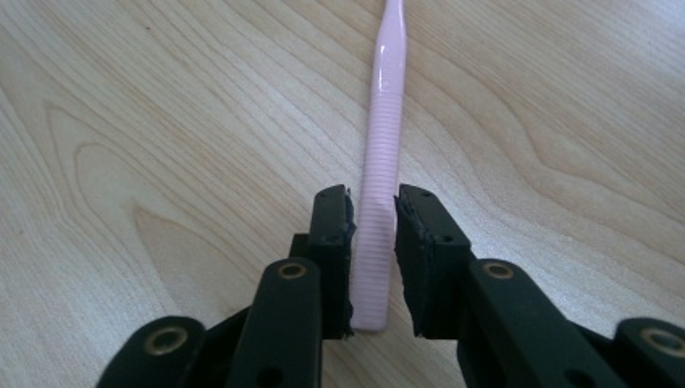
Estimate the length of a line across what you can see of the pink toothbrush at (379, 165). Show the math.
True size: about 1.3 cm
Endpoints: (365, 164), (398, 167)
Apparent size = sqrt((398 - 365)^2 + (167 - 164)^2) = 33 px
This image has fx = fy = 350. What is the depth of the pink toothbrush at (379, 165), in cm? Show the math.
Depth = focal length * true size / apparent size = 350 * 1.3 / 33 = 13.8 cm
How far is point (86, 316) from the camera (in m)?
0.13
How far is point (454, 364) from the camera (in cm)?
11.5
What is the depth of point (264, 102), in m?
0.15
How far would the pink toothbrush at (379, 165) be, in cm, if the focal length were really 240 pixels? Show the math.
Depth = focal length * true size / apparent size = 240 * 1.3 / 33 = 9.5 cm
